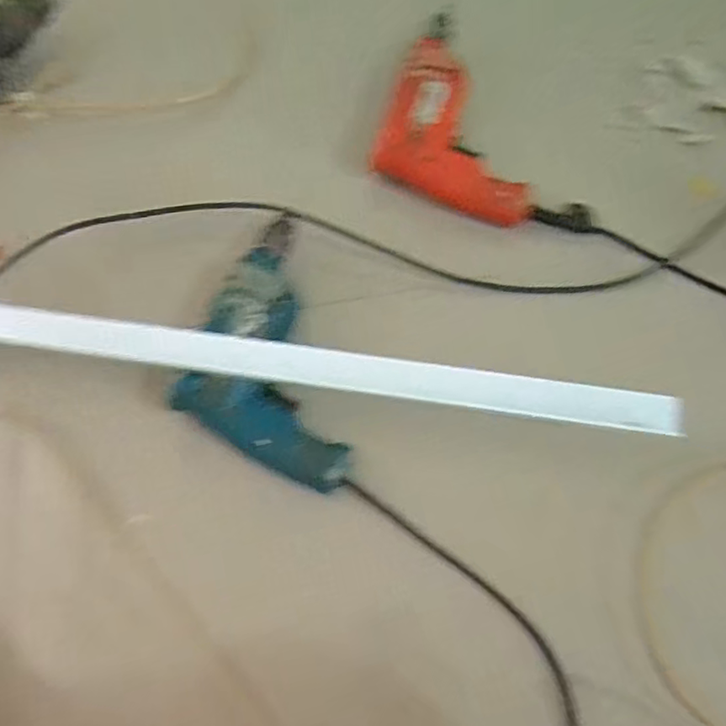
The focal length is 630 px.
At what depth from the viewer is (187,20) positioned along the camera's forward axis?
73.1 cm

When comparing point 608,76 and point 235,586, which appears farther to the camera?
point 608,76

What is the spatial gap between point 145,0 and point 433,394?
0.585 metres

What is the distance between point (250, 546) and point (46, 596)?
17.0 cm

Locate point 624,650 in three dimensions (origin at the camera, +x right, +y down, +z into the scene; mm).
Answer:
(210, 231, 504)

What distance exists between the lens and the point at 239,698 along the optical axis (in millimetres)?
498

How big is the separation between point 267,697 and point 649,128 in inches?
27.91

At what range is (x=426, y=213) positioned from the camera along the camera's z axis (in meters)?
0.666

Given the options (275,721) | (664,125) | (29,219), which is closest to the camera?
(275,721)

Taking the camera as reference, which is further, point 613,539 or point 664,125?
point 664,125

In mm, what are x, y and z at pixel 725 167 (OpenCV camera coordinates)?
(401, -216, 701)

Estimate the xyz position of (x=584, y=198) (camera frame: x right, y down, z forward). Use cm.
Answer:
(27.6, -20.6, 79.0)

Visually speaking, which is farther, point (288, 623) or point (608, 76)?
point (608, 76)

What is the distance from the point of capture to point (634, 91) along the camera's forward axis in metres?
0.732

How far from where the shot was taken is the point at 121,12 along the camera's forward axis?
735mm

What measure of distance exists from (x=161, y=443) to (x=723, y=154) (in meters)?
0.663

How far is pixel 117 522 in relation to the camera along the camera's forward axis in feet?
1.752

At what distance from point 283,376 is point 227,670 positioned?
241mm

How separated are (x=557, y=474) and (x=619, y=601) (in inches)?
4.42

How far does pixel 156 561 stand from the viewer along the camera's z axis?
528 millimetres

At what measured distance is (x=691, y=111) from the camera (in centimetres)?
70.5

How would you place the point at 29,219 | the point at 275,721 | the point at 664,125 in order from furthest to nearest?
the point at 664,125, the point at 29,219, the point at 275,721

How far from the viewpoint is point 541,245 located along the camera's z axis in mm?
650
